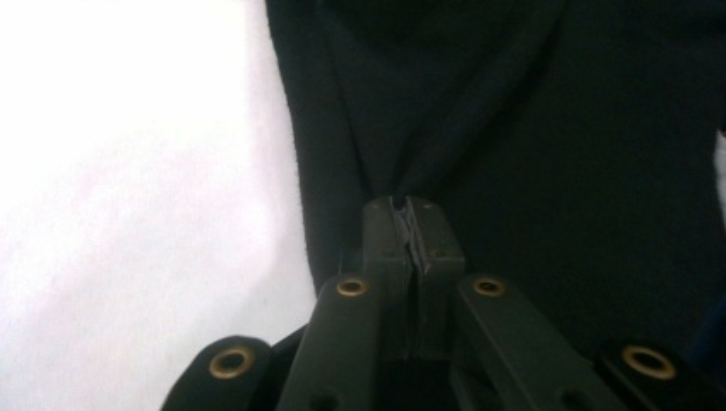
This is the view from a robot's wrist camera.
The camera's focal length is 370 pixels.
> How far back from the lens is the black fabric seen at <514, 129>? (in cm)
16.0
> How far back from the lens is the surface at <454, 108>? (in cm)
15.4
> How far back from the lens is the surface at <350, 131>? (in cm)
14.4
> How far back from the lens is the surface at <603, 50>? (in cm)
18.1
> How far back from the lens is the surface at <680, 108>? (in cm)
17.6
